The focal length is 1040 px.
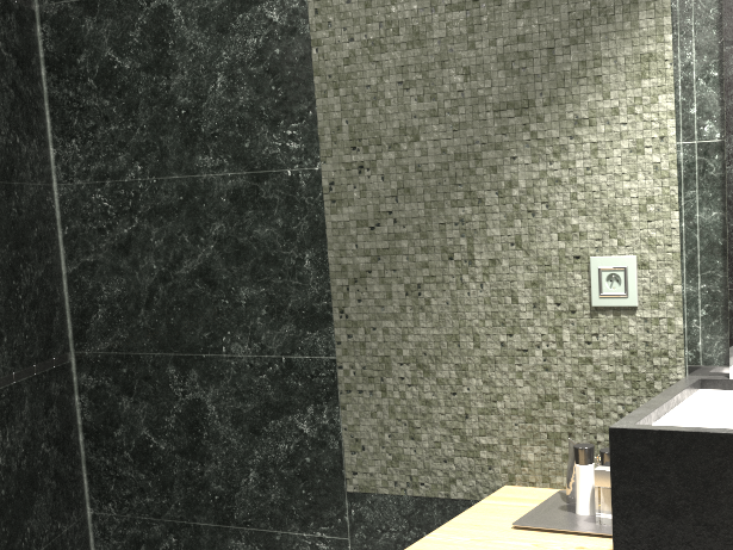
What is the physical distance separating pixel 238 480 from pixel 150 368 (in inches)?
18.5

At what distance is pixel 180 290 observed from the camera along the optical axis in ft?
11.1

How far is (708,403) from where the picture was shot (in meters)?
2.34

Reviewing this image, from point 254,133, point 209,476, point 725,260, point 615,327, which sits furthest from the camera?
point 209,476

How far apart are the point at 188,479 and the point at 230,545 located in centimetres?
25

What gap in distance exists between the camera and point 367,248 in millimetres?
3001

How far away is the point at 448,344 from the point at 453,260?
0.77 ft

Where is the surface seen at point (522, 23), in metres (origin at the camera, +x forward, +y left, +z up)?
(2.70, -0.40, 0.65)

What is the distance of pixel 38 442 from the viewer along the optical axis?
3338 mm

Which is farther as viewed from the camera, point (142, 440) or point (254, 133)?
point (142, 440)

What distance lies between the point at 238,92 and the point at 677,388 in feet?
5.19

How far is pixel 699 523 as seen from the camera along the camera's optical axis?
192 centimetres

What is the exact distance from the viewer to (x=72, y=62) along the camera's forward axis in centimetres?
353

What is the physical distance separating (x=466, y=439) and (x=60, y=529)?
4.60ft

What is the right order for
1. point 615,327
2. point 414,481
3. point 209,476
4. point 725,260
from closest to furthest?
point 725,260
point 615,327
point 414,481
point 209,476

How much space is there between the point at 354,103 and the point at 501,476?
1.12 meters

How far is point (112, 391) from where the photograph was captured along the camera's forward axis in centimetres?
357

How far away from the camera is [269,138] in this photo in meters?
3.15

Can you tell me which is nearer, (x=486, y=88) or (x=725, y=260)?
(x=725, y=260)

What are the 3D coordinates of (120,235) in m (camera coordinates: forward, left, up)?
(3.49, 0.77, 0.12)

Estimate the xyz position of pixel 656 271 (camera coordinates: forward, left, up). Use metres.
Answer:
(2.55, -0.73, 0.01)

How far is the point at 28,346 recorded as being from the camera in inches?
131

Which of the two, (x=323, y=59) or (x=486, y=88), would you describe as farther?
(x=323, y=59)
